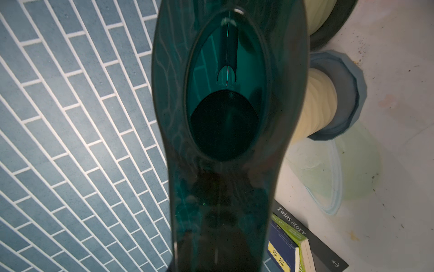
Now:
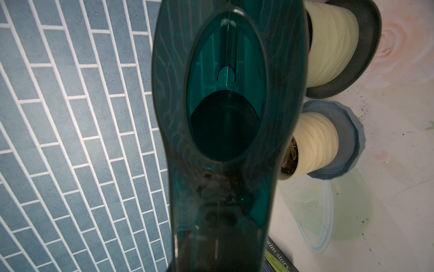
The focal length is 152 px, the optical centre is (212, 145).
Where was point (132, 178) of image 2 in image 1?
[141, 173]
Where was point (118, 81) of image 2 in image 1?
[105, 81]
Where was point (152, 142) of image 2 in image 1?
[153, 135]
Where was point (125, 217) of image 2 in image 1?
[143, 209]
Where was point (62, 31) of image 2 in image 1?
[40, 44]
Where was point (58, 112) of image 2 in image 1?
[59, 124]
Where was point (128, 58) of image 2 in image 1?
[110, 56]
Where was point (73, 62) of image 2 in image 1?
[59, 73]
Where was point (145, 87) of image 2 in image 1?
[134, 81]
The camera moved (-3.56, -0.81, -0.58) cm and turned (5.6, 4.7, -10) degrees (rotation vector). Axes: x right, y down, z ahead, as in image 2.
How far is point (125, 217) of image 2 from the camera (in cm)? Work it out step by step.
In image 1: (143, 209)
Lens distortion: small, but non-square pixels can throw off triangulation
Depth ≈ 48.3 cm
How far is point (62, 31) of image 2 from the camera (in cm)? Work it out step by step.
In image 1: (40, 44)
Lens distortion: small, but non-square pixels can throw off triangulation
Depth ≈ 31.1 cm
